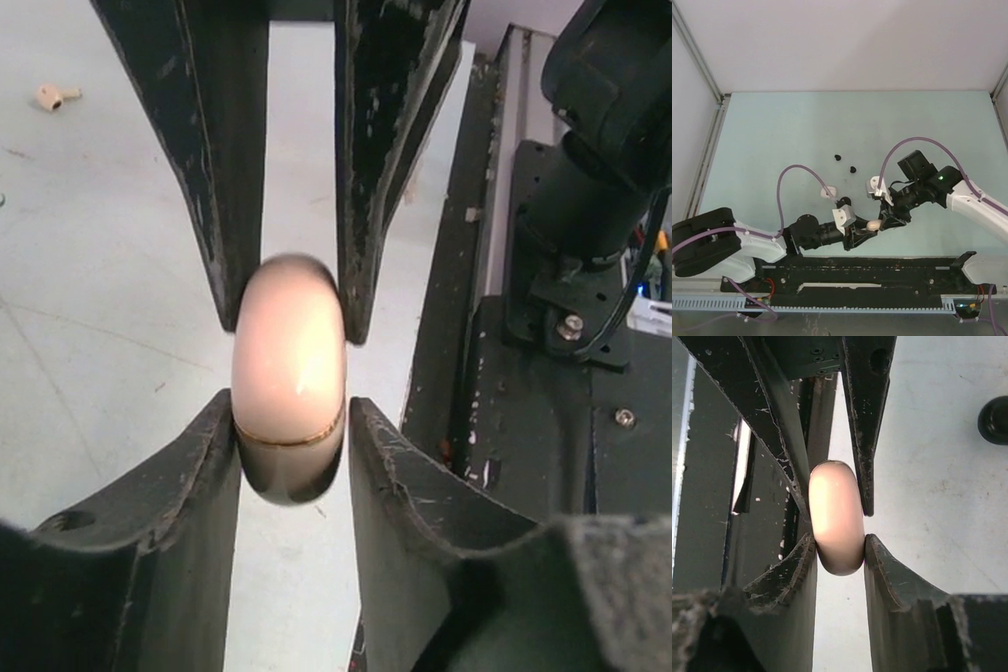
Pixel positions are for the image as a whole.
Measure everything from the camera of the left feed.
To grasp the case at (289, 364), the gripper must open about 2.2 cm.
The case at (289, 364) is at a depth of 11.3 cm.
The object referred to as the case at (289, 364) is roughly 5.3 cm long.
